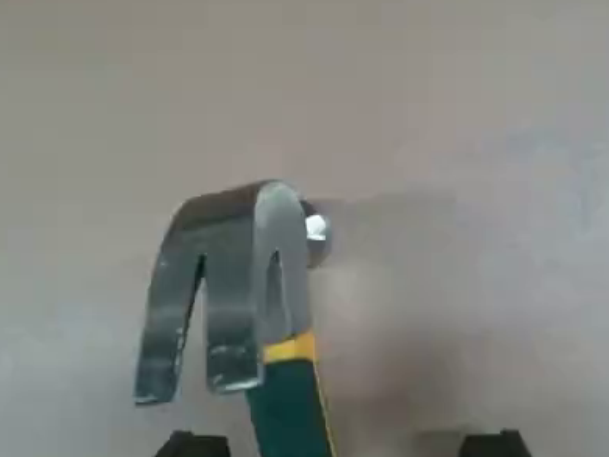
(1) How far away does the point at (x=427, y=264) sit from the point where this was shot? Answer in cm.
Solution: about 19.6 cm
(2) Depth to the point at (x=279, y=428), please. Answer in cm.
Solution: about 13.3 cm
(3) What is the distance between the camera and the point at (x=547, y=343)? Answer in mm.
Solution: about 182 mm
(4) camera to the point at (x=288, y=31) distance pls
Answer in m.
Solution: about 0.221 m
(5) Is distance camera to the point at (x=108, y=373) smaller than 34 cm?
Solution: yes
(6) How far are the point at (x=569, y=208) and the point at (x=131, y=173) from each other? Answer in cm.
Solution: about 15.3 cm
